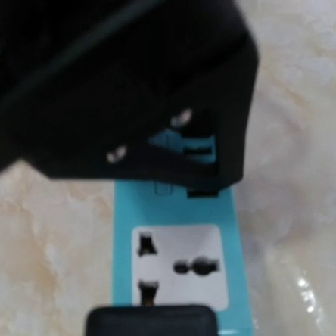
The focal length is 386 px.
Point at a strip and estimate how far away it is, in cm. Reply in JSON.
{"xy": [165, 208], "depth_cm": 15.1}
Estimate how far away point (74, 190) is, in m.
0.19
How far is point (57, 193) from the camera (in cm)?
19.3
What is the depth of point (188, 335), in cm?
6.7
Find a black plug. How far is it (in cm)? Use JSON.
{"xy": [151, 333], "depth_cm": 6.7}
